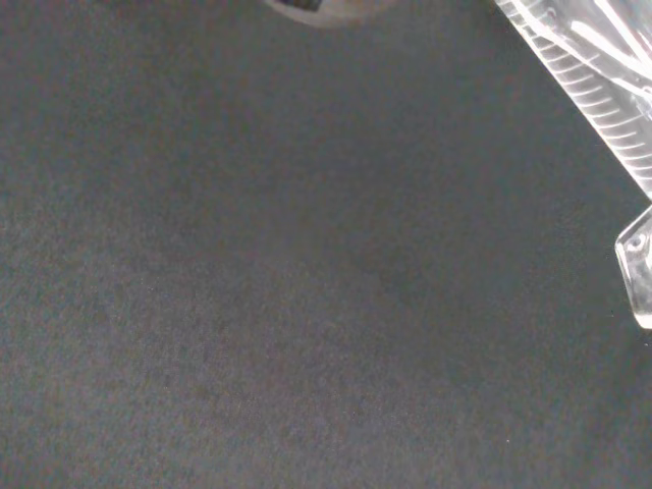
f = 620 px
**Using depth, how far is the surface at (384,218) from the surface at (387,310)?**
38 millimetres

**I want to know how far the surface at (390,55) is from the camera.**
253 millimetres

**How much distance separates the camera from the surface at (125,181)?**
250 millimetres

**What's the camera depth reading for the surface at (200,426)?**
254 millimetres

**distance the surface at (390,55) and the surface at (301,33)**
37 millimetres

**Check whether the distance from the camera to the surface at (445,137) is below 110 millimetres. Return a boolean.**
false

